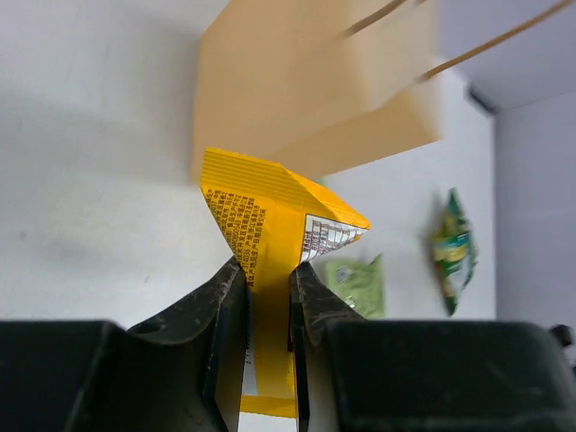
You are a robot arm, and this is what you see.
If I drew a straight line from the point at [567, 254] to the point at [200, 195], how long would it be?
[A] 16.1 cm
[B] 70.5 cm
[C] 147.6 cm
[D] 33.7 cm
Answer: B
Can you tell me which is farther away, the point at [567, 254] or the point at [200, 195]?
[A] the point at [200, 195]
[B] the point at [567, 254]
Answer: B
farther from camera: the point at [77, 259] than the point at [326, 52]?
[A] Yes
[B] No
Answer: A
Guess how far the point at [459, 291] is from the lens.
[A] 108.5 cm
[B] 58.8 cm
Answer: B
